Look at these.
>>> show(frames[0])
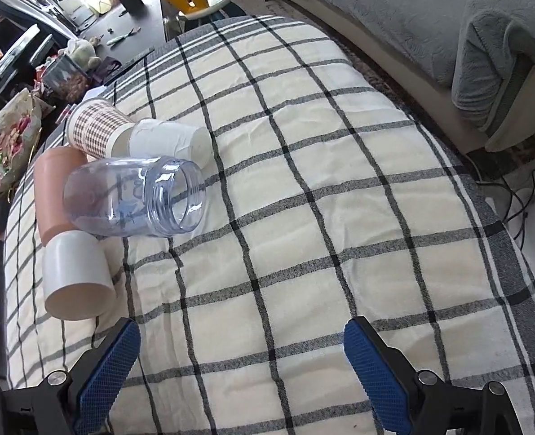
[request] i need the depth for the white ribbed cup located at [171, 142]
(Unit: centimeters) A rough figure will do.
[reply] 21
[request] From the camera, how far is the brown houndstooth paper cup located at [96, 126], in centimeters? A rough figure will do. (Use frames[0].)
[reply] 24
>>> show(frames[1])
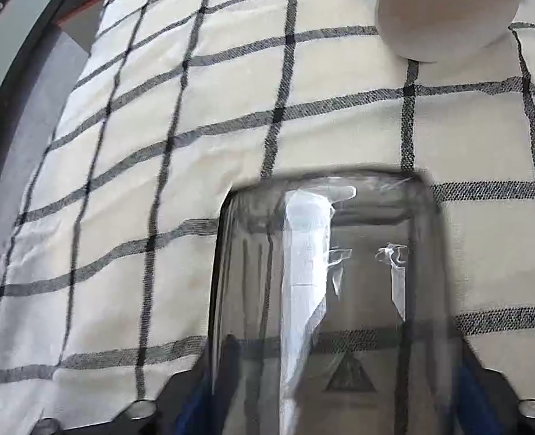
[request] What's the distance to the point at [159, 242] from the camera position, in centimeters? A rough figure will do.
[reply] 16
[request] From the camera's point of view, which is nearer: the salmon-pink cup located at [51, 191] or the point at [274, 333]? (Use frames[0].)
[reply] point at [274, 333]
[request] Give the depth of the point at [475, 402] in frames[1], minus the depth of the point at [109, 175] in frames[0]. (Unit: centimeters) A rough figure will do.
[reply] -12
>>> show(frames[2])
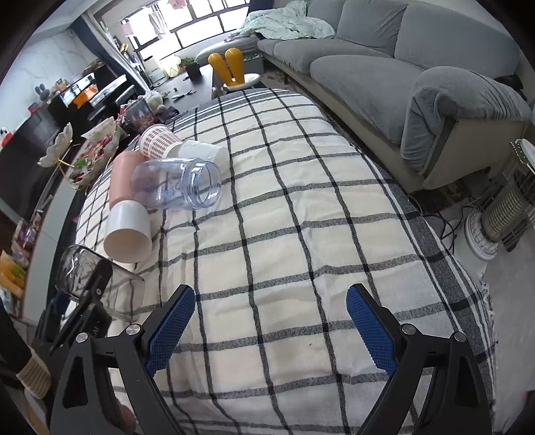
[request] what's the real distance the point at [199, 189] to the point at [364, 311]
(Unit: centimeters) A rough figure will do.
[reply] 20
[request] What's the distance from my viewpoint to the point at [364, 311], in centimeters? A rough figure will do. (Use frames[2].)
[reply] 9
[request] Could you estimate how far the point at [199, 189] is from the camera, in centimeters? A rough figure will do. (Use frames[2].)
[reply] 22
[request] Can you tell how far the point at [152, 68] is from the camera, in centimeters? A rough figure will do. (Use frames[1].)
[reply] 21
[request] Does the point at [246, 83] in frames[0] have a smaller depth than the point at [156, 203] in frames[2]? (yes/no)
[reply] no
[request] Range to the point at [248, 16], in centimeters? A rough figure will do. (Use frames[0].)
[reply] 35
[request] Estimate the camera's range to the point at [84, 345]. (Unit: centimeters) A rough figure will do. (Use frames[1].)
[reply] 16
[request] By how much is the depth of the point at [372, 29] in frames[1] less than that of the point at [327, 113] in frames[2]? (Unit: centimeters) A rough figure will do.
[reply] 92
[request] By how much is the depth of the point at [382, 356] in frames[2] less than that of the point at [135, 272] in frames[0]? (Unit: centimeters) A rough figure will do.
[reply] 16
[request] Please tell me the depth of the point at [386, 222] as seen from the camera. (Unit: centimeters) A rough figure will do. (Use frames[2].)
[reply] 19
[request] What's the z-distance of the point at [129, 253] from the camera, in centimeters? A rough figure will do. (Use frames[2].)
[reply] 22
